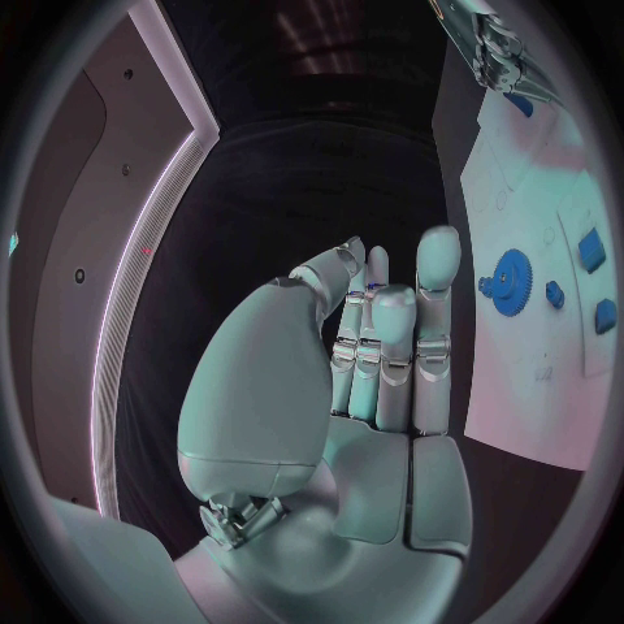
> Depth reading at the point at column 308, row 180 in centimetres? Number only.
71.6
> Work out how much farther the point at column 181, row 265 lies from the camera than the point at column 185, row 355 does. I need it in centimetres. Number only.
15.8
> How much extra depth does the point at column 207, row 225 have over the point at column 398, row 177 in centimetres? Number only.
29.3
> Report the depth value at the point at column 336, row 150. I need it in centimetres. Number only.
70.6
